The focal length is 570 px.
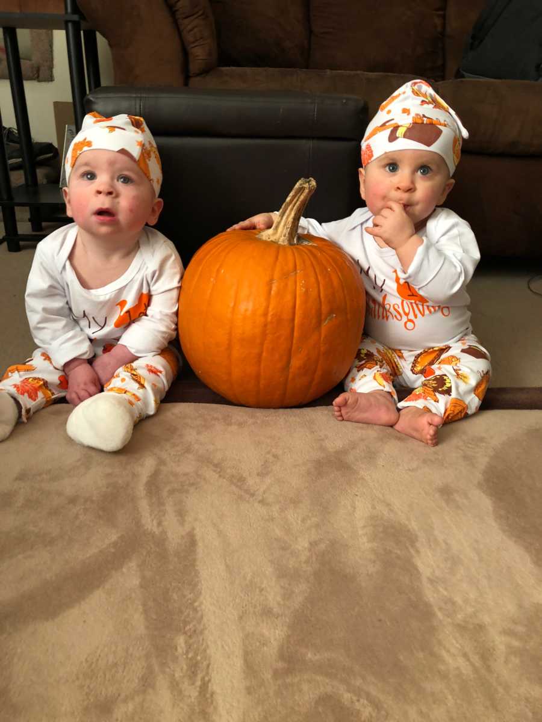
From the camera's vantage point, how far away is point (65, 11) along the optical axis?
6.88 ft

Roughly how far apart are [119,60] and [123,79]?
0.06 metres

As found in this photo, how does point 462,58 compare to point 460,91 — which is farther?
point 462,58

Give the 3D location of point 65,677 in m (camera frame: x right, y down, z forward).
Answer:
(-0.23, 0.36, 0.65)

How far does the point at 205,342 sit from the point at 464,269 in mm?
559

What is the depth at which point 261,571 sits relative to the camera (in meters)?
0.80

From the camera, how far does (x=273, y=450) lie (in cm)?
106

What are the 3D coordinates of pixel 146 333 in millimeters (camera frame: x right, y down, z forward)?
(-271, -60, 1248)

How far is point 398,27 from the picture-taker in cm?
271

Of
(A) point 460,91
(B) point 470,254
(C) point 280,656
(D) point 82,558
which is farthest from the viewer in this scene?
(A) point 460,91

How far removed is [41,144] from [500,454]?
2867 mm

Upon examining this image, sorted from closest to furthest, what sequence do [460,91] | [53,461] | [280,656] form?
[280,656], [53,461], [460,91]

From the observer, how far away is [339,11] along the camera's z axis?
8.90 feet

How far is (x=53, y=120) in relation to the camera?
328 cm

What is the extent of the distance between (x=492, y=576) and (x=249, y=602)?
0.35 metres

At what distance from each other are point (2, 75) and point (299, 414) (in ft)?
9.82

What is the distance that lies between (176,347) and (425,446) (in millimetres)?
685

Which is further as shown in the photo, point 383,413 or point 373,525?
point 383,413

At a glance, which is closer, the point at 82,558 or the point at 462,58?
the point at 82,558

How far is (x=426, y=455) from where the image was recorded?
1065 millimetres

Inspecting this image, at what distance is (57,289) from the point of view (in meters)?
1.25

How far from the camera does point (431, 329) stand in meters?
1.29

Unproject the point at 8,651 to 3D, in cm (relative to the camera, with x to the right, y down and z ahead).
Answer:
(-31, 34, 67)
